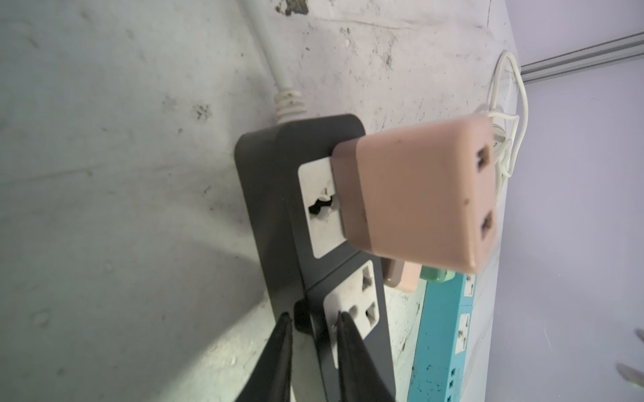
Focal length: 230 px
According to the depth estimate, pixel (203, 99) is 0.085 m from the camera.
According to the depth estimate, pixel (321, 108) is 0.124 m from the camera.
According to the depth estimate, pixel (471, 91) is 0.291 m from the camera.
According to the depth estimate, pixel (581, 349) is 0.433 m from the camera.
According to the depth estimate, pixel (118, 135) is 0.070 m from the camera.
